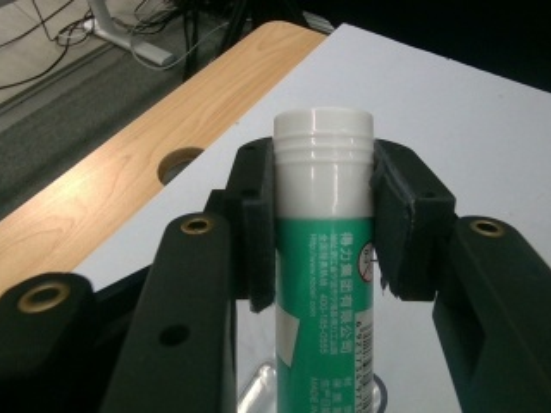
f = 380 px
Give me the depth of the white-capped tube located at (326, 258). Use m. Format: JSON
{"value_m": 0.092}
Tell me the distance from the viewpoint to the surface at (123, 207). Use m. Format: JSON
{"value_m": 0.306}
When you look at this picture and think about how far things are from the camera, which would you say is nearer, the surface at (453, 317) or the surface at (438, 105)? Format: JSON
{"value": "surface at (453, 317)"}
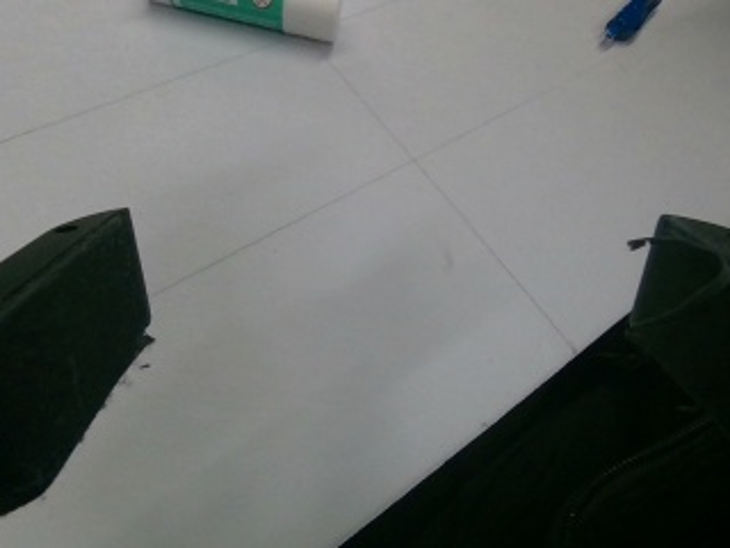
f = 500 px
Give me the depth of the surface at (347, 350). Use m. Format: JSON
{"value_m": 0.183}
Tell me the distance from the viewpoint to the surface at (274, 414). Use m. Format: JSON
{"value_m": 0.169}
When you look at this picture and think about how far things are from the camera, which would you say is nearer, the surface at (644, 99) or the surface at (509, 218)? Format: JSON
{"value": "surface at (509, 218)"}
